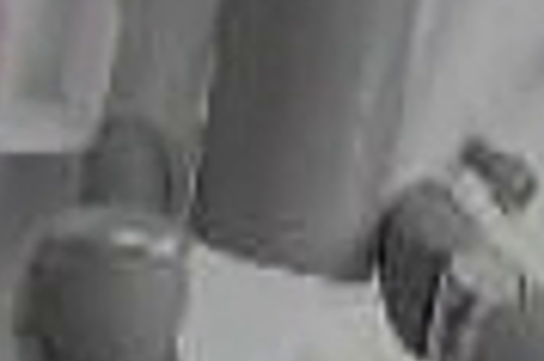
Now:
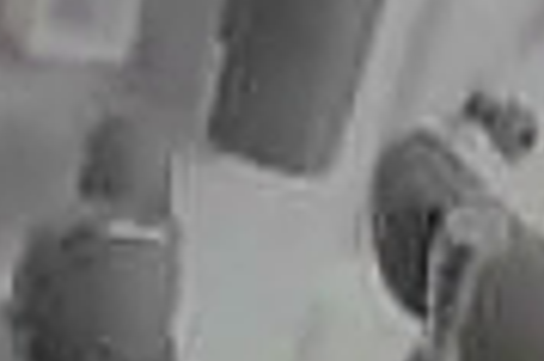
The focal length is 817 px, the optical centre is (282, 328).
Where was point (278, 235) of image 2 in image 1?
[267, 283]
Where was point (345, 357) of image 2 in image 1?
out of view
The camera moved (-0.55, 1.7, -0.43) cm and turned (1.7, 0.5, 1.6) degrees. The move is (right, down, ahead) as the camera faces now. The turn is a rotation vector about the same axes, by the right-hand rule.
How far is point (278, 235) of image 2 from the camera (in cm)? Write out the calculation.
In image 1: (267, 283)
Lens distortion: too large to triangulate
Depth by eye ≈ 20.4 cm
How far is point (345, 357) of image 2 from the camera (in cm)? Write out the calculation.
In image 1: out of view, so can't triangulate
Depth by eye ≈ 25.0 cm
